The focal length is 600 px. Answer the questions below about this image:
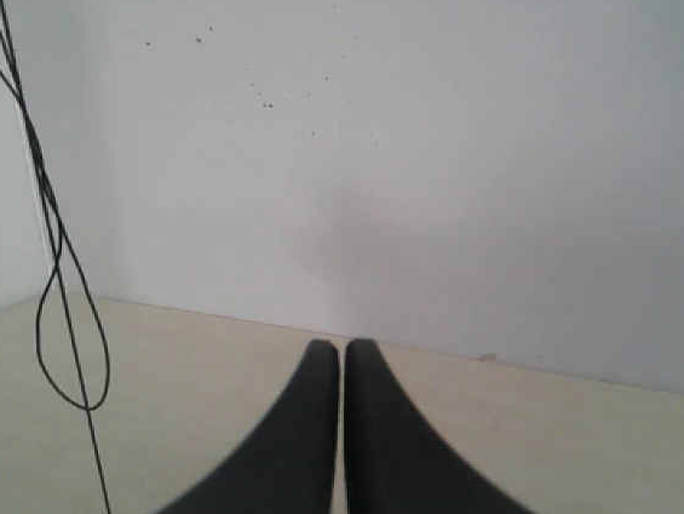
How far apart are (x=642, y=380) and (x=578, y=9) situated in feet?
1.271

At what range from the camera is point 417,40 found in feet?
2.070

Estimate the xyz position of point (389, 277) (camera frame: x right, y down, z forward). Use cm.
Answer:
(5.9, 2.5, 74.5)

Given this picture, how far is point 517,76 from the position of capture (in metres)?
0.598

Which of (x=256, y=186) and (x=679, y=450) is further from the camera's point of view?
(x=256, y=186)

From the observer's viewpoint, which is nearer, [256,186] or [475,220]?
[475,220]

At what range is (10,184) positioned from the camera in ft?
3.161

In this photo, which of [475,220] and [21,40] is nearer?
[475,220]

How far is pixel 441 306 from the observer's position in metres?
0.725

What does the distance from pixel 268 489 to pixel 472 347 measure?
0.681 metres

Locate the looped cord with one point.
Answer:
(55, 284)

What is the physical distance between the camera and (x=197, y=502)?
0.217 ft

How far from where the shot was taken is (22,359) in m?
0.838

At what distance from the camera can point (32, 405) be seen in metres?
0.708

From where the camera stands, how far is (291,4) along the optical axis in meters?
0.682

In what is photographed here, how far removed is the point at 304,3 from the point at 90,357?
53.6 centimetres

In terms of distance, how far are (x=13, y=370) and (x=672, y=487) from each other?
0.765 m

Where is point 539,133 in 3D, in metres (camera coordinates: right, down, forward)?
(0.203, -0.126, 0.607)
